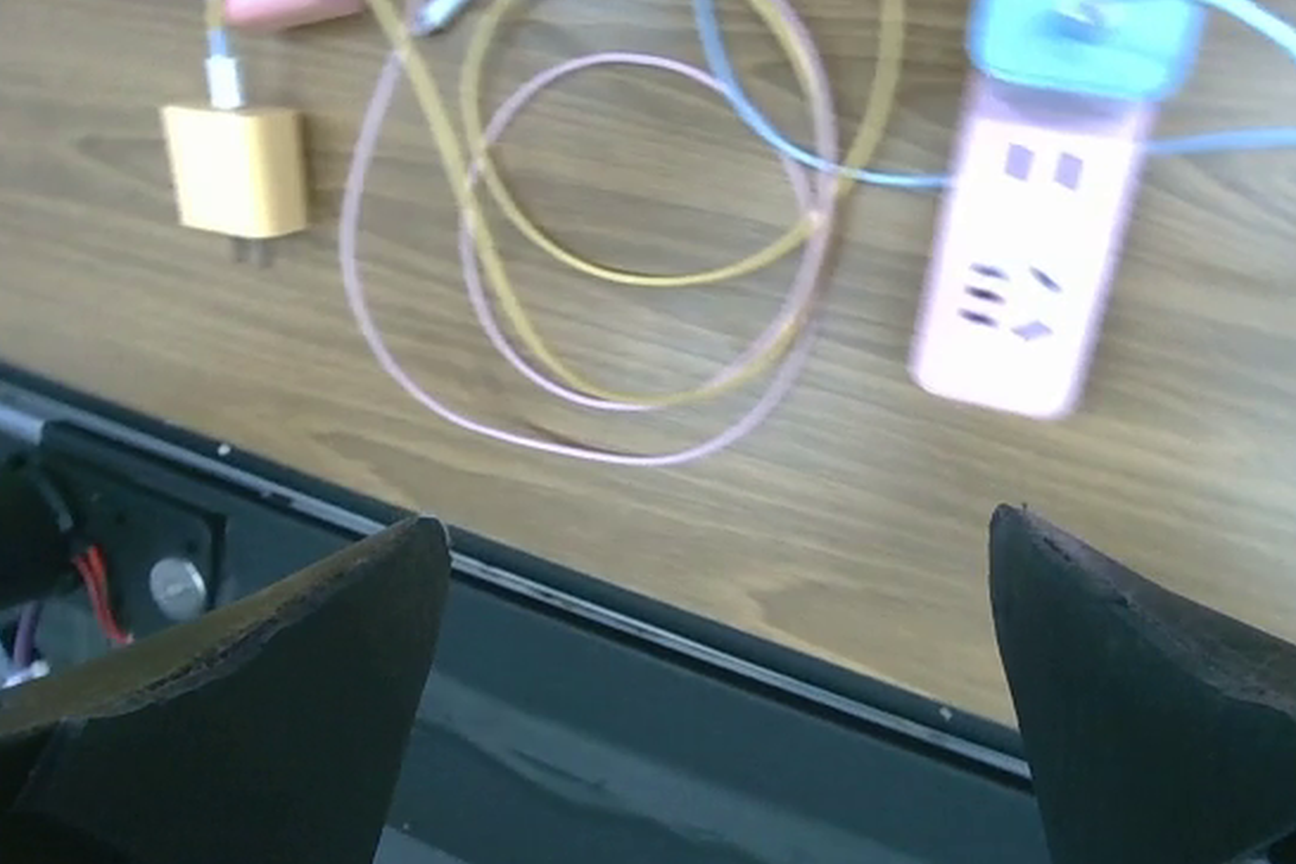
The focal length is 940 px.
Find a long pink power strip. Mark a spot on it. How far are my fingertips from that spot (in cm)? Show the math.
Where the fingertips would meet: pixel (714, 539), depth ≈ 14.9 cm
Long pink power strip: pixel (1045, 162), depth ≈ 23.8 cm
Forward = object depth - fingertip depth = 23.8 - 14.9 = 8.9 cm
Right of the fingertips ≈ 8.1 cm
Down from the fingertips ≈ -8.4 cm
Straight-line distance = √(forward² + right² + down²) = √(8.9² + 8.1² + (-8.4)²) = 14.7 cm
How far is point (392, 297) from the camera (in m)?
0.346
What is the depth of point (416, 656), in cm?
13.6
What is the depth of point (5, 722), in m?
0.073
